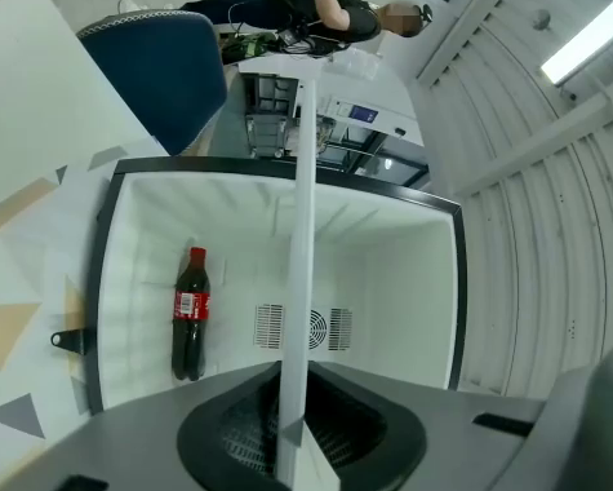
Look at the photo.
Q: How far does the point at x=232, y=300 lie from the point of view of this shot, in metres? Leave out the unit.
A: 0.346
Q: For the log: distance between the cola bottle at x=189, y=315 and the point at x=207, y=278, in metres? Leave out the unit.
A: 0.074
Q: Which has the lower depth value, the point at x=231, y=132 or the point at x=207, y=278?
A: point at x=207, y=278
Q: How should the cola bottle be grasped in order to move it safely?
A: Firmly around its middle, without crushing it.
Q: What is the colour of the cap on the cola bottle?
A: The cap on the cola bottle is red.
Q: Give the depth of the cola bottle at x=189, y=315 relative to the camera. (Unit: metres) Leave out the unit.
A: 0.273
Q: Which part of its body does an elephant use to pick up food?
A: An elephant uses its trunk to pick up food.
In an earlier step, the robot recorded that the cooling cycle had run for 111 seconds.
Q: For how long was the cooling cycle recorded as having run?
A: The cooling cycle was recorded as having run for 111 seconds.
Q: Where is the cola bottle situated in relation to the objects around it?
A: The cola bottle is inside the white compartment with the dark rim.
